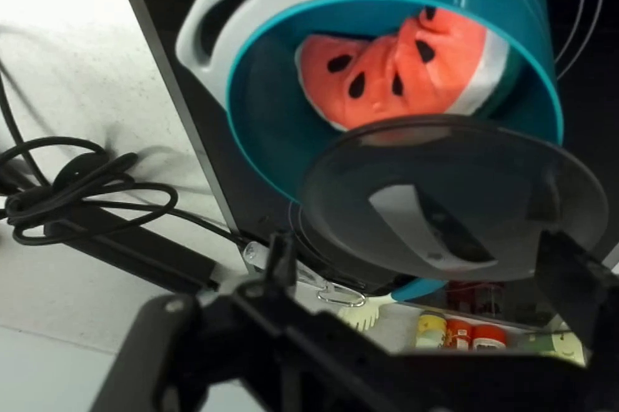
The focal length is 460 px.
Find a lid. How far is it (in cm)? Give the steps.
Position in the image: (455, 205)
Edge pixels: (298, 192), (607, 203)
Size in pixels = √((607 − 298)² + (203 − 192)²) = 309 px
Real size ≈ 10.1 cm
Distance = focal length × real size ÷ size in pixels = 460 × 10.1 ÷ 309 = 15.0 cm
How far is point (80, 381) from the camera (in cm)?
50.3
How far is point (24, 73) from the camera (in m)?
0.31
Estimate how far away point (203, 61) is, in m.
0.15
